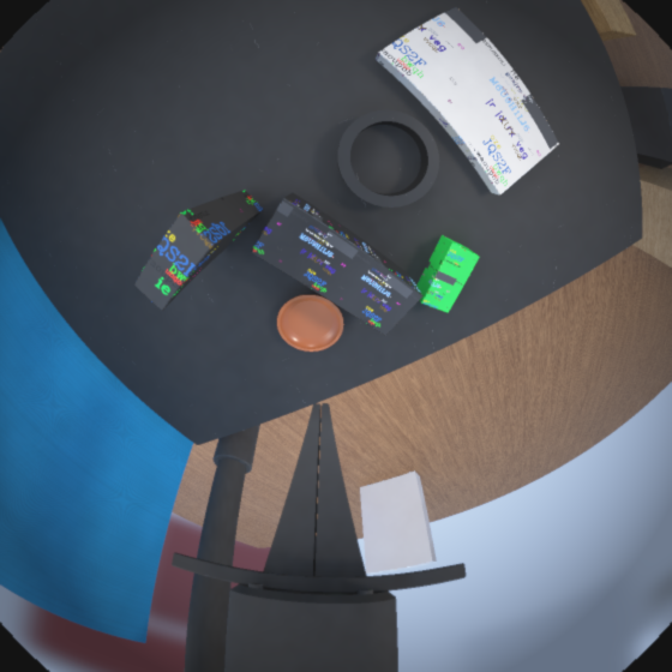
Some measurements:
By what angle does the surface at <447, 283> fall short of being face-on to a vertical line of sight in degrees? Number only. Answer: 0
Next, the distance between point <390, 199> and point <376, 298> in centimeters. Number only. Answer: 9.9
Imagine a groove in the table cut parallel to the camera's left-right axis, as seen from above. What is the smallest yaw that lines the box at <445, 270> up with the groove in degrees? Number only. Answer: 71
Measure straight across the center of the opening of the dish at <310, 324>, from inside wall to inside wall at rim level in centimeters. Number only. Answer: 7.4
